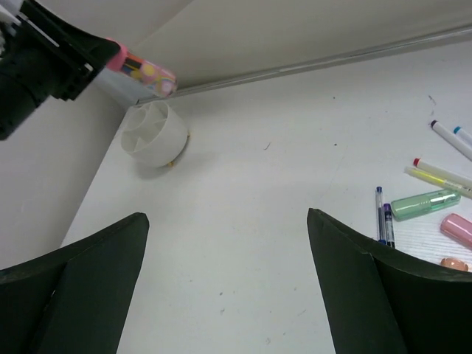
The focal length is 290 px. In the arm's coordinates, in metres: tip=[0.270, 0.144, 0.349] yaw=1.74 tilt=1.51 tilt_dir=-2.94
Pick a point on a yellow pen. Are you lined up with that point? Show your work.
Yellow pen: at (448, 184)
Spot straight below the gripper: (350, 320)
Offset right in the picture ≈ 0.170 m
Offset up in the picture ≈ 0.155 m
Picture right, in the arm's axes = (cos(yaw), sin(yaw)) = (cos(1.74), sin(1.74)) = (-0.168, 0.986)
Picture up, in the arm's axes = (-sin(yaw), cos(yaw)) = (-0.986, -0.168)
Move = offset right · picture right + offset up · picture up = 0.170 · (-0.168, 0.986) + 0.155 · (-0.986, -0.168) = (-0.181, 0.142) m
New position = tip + move = (0.270, 0.144) + (-0.181, 0.142) = (0.089, 0.286) m
Length of the move = √((-0.181)² + 0.142²) = 0.230 m
Lined up (within 0.02 m)? 0.230 ≥ 0.02, so no
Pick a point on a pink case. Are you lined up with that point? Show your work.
Pink case: at (456, 228)
Spot straight below the gripper: (350, 320)
Offset right in the picture ≈ 0.156 m
Offset up in the picture ≈ 0.091 m
Picture right, in the arm's axes = (cos(yaw), sin(yaw)) = (cos(1.74), sin(1.74)) = (-0.168, 0.986)
Picture up, in the arm's axes = (-sin(yaw), cos(yaw)) = (-0.986, -0.168)
Move = offset right · picture right + offset up · picture up = 0.156 · (-0.168, 0.986) + 0.091 · (-0.986, -0.168) = (-0.116, 0.139) m
New position = tip + move = (0.270, 0.144) + (-0.116, 0.139) = (0.154, 0.283) m
Length of the move = √((-0.116)² + 0.139²) = 0.181 m
Lined up (within 0.02 m)? 0.181 ≥ 0.02, so no
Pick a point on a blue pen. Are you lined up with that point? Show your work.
Blue pen: at (379, 198)
Spot straight below the gripper: (350, 320)
Offset right in the picture ≈ 0.081 m
Offset up in the picture ≈ 0.161 m
Picture right, in the arm's axes = (cos(yaw), sin(yaw)) = (cos(1.74), sin(1.74)) = (-0.168, 0.986)
Picture up, in the arm's axes = (-sin(yaw), cos(yaw)) = (-0.986, -0.168)
Move = offset right · picture right + offset up · picture up = 0.081 · (-0.168, 0.986) + 0.161 · (-0.986, -0.168) = (-0.172, 0.053) m
New position = tip + move = (0.270, 0.144) + (-0.172, 0.053) = (0.098, 0.197) m
Length of the move = √((-0.172)² + 0.053²) = 0.180 m
Lined up (within 0.02 m)? 0.180 ≥ 0.02, so no
